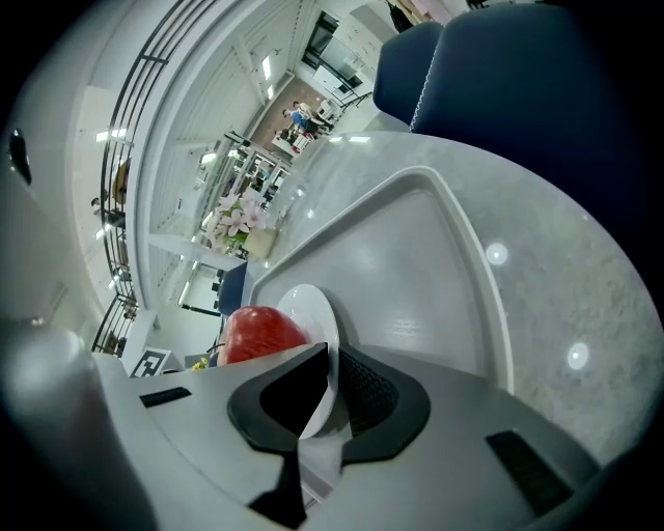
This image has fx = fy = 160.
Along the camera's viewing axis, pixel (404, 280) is 9.8 centimetres out.
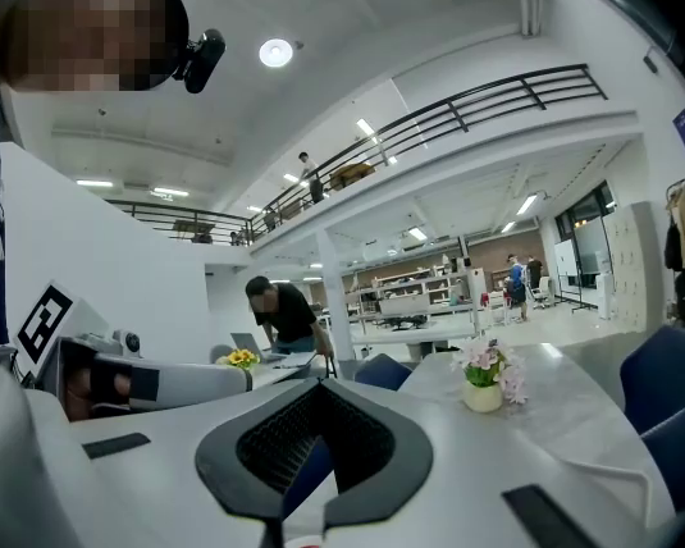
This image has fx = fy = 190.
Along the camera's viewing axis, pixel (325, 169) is 365.4 centimetres out.
